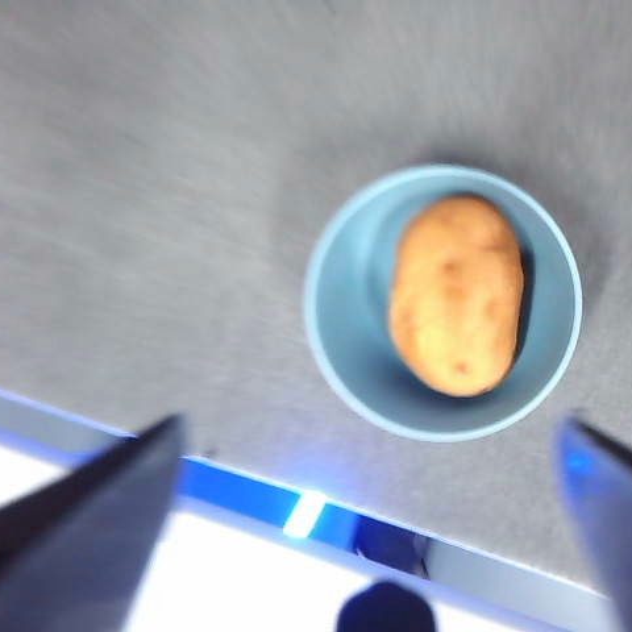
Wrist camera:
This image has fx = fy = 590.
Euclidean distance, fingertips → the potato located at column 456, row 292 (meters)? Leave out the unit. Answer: 0.131
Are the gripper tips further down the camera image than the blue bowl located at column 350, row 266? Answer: yes
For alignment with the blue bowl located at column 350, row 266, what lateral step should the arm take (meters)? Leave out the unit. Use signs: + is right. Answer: -0.013
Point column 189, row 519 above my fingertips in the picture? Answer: no
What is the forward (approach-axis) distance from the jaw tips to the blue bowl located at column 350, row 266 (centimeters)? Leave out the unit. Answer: 16.3
